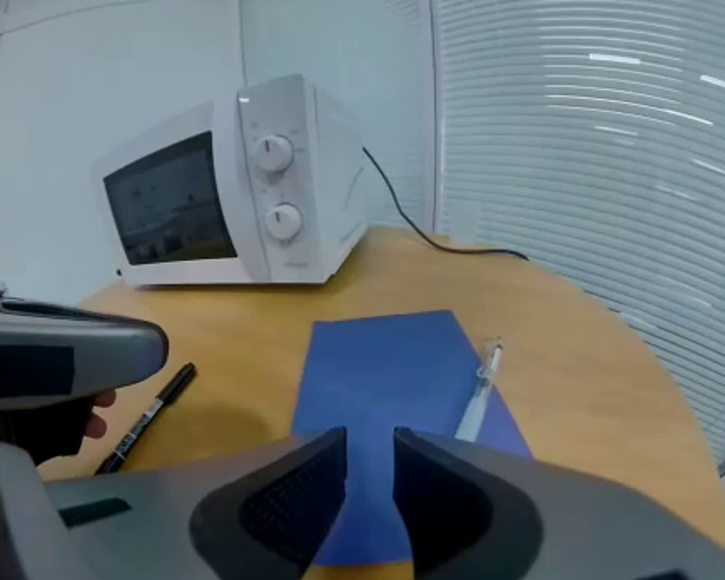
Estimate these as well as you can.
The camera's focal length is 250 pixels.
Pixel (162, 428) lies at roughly 152 millimetres from the camera.
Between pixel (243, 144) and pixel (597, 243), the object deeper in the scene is pixel (597, 243).
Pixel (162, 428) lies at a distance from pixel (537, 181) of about 698 millimetres.
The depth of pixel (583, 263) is 430 millimetres.
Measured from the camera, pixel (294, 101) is 222 millimetres away.
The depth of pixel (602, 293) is 414 millimetres.
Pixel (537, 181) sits 454 millimetres from the camera.
